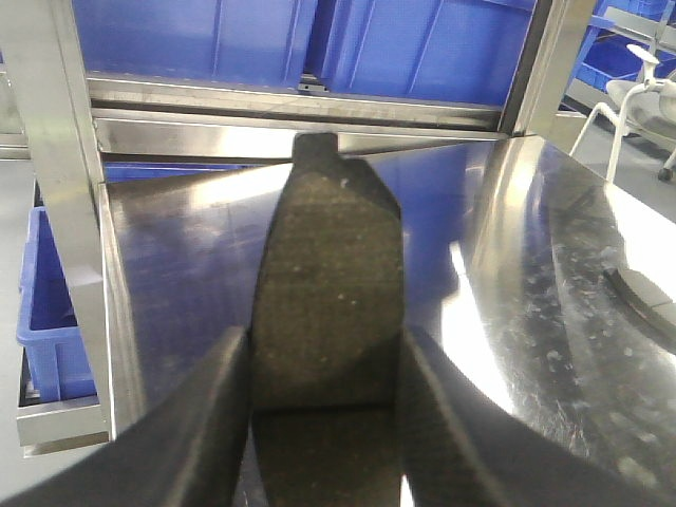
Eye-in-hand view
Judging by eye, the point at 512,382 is 39.4 cm from the camera.
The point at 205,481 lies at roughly 7.4 cm from the camera.
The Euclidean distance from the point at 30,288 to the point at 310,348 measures 84.9 cm.
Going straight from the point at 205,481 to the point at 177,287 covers 39.2 cm.
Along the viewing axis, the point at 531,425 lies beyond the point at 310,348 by 25.6 cm.
